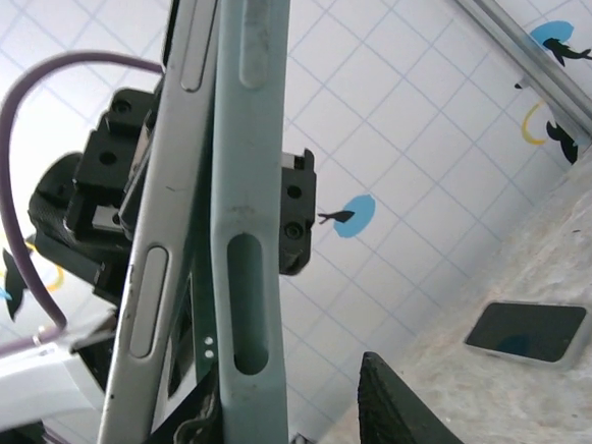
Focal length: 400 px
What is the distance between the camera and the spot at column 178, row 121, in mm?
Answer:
80 mm
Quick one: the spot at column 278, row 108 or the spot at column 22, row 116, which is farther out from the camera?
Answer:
The spot at column 22, row 116
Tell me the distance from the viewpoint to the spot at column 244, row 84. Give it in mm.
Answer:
69 mm
